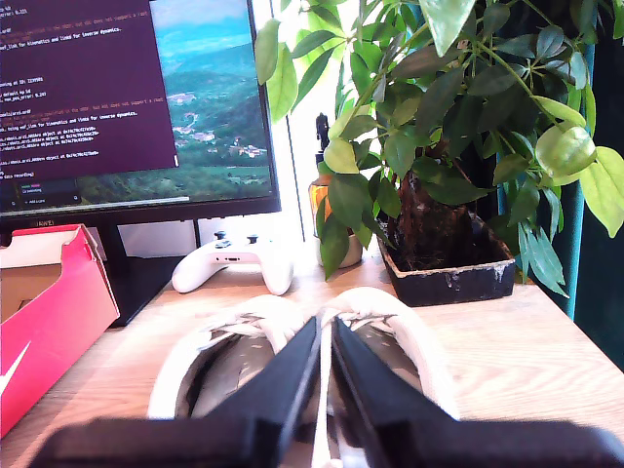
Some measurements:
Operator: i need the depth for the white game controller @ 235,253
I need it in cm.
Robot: approx. 51.9 centimetres
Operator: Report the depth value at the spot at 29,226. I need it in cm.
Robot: approx. 51.2 centimetres
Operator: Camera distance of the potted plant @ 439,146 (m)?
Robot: approx. 0.449 metres
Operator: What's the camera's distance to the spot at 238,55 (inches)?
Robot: approx. 17.2 inches
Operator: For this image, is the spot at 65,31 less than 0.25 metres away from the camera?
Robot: no
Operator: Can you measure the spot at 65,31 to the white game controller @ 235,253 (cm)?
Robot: approx. 28.8 centimetres
